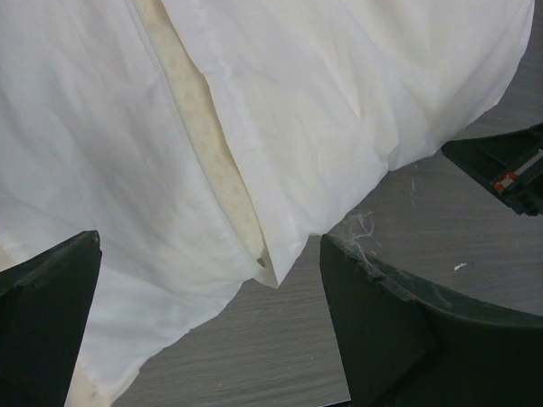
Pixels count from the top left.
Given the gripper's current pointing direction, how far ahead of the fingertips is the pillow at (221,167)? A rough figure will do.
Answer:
Approx. 12 cm.
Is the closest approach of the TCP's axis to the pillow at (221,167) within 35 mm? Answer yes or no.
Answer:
no
